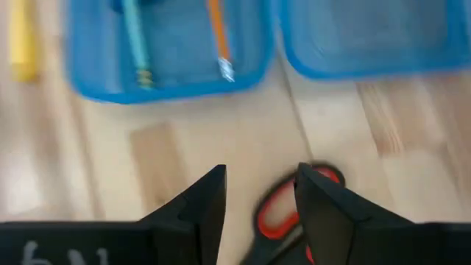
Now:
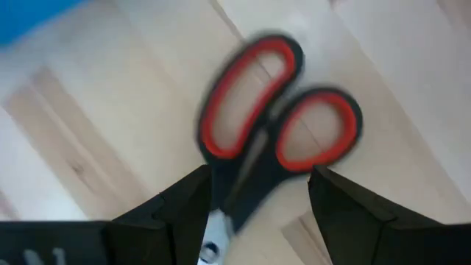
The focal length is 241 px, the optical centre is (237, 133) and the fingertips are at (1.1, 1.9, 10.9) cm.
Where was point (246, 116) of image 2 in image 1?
[293, 213]
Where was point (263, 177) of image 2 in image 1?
[292, 263]
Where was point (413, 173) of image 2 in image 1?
out of view
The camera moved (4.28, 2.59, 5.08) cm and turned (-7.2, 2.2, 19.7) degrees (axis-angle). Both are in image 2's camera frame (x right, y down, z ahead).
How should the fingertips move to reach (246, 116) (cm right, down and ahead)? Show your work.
Match in image 1: (293, 213)
Lens distortion: small
Without the rotation = (293, 213) rotated by (7.2, -2.2, -19.7) degrees = (300, 160)
Parallax in x = 300 − 246 = 54 px
Pixels from centre = 300 − 237 = 63 px
Depth = (focal length × move right − pixels from centre × move ahead) / parallax = (241 × 4.28 − 63 × 5.08) / 54 = (1031.48 − 320.04) / 54 = 711.44 / 54 = 13.2 cm
Right of the camera = (x − centre x) × depth / focal length = (246 − 237) × 13.2 / 241 = 0.5 cm
Down from the camera = (y − centre y) × depth / focal length = (116 − 133) × 13.2 / 241 = -0.9 cm
From the fingertips = (right, down, depth) − fingertips = (0.5, -0.9, 13.2) − (1.1, 1.9, 10.9) = (-0.6, -2.8, 2.3) cm
Between the fingers? no
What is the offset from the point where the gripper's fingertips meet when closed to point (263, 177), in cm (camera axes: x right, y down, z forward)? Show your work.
Match in image 1: (292, 263)
Lens distortion: small
Without the rotation = (292, 263) rotated by (7.2, -2.2, -19.7) degrees = (313, 203)
Parallax in x = 313 − 263 = 50 px
Pixels from centre = 313 − 237 = 76 px
Depth = (focal length × move right − pixels from centre × move ahead) / parallax = (241 × 4.28 − 76 × 5.08) / 50 = (1031.48 − 386.08) / 50 = 645.4 / 50 = 12.9 cm
Right of the camera = (x − centre x) × depth / focal length = (263 − 237) × 12.9 / 241 = 1.4 cm
Down from the camera = (y − centre y) × depth / focal length = (177 − 133) × 12.9 / 241 = 2.4 cm
From the fingertips = (right, down, depth) − fingertips = (1.4, 2.4, 12.9) − (1.1, 1.9, 10.9) = (0.3, 0.5, 2.0) cm
Between the fingers? no
